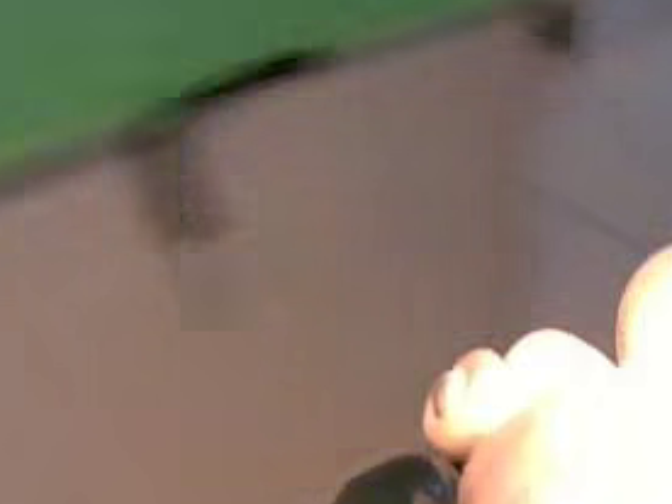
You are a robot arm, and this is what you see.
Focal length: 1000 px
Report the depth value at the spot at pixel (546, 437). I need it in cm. 8.4 cm
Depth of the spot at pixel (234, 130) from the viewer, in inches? 22.7 in
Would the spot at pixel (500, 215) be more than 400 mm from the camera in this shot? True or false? True
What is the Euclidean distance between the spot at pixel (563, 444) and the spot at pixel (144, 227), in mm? 502 mm
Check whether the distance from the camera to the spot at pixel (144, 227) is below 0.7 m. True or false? True
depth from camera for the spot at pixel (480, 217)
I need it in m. 0.794 m
